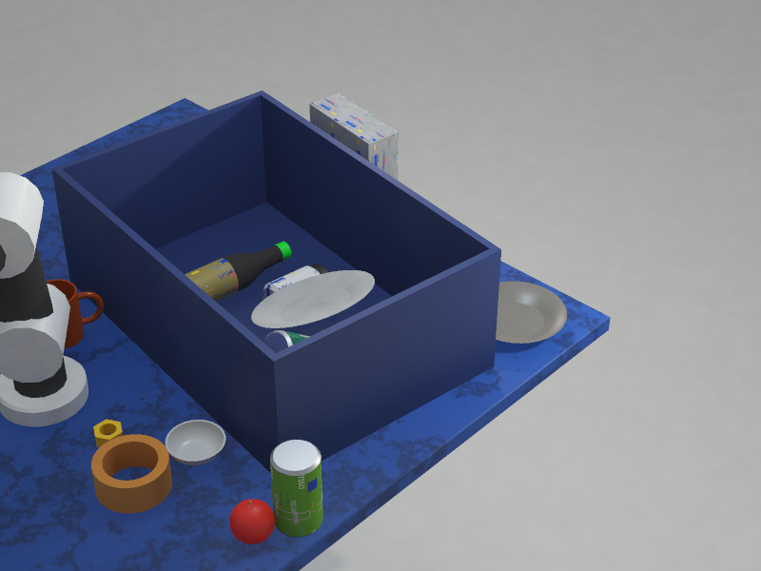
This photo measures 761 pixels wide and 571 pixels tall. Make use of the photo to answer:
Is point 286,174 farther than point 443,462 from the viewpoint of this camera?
No

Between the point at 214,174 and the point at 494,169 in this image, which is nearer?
the point at 214,174

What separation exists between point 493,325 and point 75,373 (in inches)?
24.59

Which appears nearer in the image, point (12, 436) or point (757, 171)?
point (12, 436)

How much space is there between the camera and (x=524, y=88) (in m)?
4.585

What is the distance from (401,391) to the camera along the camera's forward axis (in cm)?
201.5

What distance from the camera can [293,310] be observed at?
210.0 centimetres

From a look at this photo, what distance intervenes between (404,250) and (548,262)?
5.472 ft

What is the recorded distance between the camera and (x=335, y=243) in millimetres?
2356

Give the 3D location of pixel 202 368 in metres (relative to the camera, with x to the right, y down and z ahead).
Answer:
(-0.256, 0.120, 2.004)

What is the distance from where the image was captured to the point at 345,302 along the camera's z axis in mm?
2070

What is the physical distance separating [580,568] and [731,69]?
91.53 inches

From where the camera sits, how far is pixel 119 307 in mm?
2176

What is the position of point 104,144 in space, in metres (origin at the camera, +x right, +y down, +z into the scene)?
(-0.527, -0.269, 2.661)

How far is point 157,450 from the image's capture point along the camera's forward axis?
75.56 inches

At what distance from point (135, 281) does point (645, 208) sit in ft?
7.380

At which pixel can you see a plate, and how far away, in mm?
(528, 313), 2236 mm

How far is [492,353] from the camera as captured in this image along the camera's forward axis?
6.945 feet
